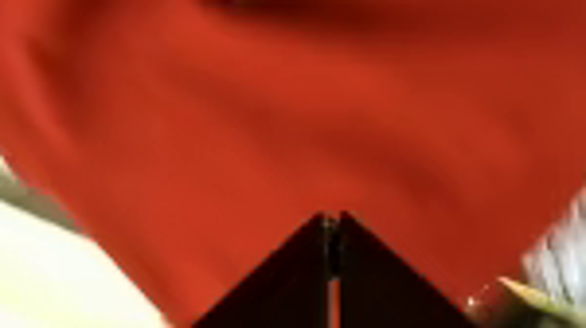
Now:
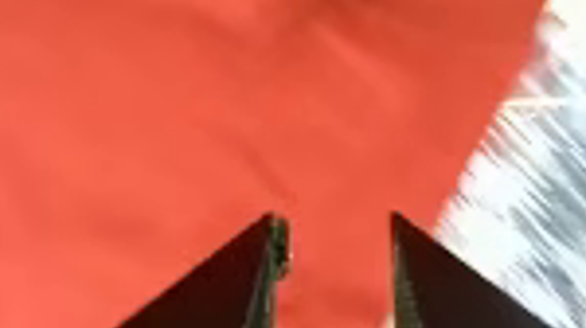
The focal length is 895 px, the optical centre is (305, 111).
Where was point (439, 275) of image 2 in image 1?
on the gripper
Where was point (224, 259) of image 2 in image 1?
on the gripper
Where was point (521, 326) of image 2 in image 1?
on the gripper
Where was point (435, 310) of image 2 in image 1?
on the gripper
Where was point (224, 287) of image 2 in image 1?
on the gripper
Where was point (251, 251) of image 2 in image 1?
on the gripper
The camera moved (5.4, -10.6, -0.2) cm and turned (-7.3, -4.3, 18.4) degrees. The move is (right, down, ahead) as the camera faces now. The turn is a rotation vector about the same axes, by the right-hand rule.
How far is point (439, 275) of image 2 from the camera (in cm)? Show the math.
Match in image 1: it moves with the camera, so can't triangulate
Depth ≈ 13.6 cm
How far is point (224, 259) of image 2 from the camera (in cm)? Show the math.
Match in image 1: it moves with the camera, so can't triangulate
Depth ≈ 14.2 cm
